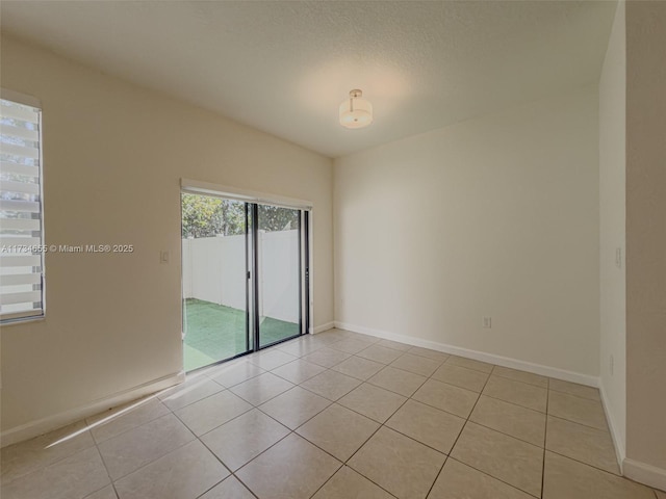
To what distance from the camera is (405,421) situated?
2027mm

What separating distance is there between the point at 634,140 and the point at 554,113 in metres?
1.36

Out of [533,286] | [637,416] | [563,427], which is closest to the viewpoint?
[637,416]

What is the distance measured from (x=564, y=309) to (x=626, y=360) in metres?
1.18

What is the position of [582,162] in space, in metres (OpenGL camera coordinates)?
(2.25, 0.79, -2.48)

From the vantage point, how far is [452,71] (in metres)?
2.23

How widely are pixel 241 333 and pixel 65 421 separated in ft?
5.25

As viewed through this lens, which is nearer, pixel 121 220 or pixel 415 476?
pixel 415 476

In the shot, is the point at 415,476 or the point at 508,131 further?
the point at 508,131

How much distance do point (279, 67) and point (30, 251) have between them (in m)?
2.23

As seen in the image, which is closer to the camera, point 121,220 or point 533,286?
point 121,220

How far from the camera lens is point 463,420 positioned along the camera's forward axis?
6.66 feet

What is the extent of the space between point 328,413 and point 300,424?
9.5 inches

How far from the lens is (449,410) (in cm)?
216

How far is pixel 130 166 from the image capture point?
234 centimetres

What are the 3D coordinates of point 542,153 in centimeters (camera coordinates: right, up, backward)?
(204, 94, -268)

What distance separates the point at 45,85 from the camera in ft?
6.44

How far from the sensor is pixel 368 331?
13.2ft

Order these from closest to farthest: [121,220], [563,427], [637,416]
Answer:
[637,416] < [563,427] < [121,220]

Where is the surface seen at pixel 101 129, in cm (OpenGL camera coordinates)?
(-186, 96, -220)

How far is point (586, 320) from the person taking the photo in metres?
2.49

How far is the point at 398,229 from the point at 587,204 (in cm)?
187

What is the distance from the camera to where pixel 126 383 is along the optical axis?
2328 millimetres
